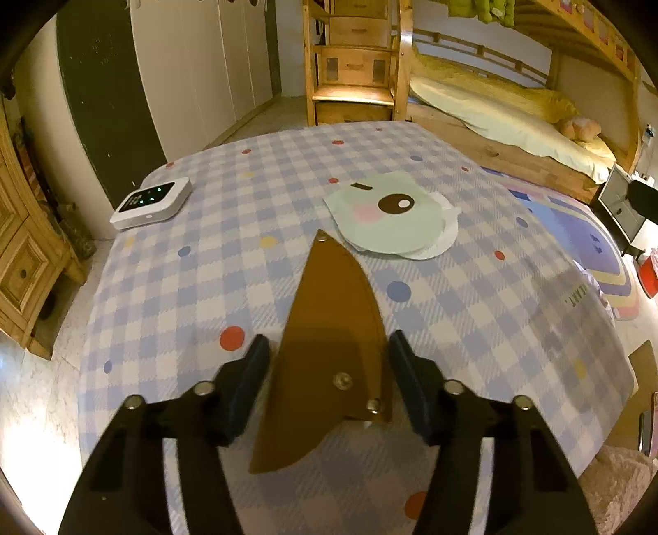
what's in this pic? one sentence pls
A gripper's two black fingers reach over a brown curved piece on a checked cloth, with a white device nearby and a wooden bunk bed behind in a bedroom.

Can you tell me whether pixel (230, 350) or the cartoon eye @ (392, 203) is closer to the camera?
pixel (230, 350)

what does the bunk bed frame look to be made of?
Wood

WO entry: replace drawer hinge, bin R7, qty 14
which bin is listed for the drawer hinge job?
Bin R7

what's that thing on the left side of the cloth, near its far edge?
It's a white handheld-size device with a black display panel.

